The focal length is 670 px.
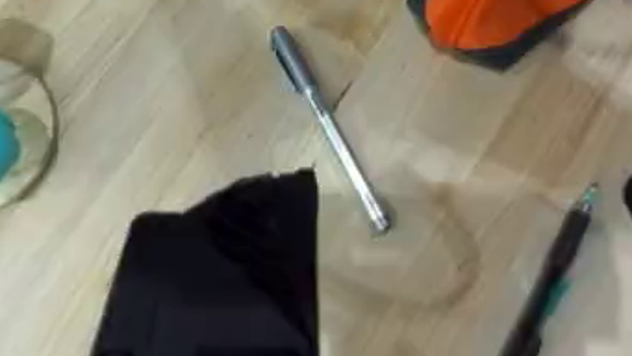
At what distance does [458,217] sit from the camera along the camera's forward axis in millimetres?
395

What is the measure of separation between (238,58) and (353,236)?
133 millimetres

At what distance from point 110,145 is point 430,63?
20.6 centimetres

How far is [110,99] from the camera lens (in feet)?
1.403

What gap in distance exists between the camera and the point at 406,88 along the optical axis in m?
0.410

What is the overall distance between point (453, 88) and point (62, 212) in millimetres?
252

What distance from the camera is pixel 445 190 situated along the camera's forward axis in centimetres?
39.8

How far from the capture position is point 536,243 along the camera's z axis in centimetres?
38.8

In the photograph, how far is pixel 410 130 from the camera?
1.331 feet

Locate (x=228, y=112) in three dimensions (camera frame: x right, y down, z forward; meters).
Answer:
(-0.054, -0.041, 0.419)

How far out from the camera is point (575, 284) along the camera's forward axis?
38.2 cm

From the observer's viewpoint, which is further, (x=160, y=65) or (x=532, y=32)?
(x=160, y=65)

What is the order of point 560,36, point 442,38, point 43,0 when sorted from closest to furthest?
point 442,38 < point 560,36 < point 43,0

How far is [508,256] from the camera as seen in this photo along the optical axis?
38.8cm

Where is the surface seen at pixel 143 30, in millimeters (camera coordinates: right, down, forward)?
(-112, -96, 434)

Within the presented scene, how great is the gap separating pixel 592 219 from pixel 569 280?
0.123 ft

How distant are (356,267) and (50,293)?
0.604 ft

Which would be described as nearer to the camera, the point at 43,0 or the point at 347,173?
the point at 347,173

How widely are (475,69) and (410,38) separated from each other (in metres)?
0.044

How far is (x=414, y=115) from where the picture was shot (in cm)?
40.7

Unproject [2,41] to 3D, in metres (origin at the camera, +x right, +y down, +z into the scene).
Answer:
(-0.207, -0.090, 0.442)

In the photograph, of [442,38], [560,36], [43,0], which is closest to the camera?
[442,38]
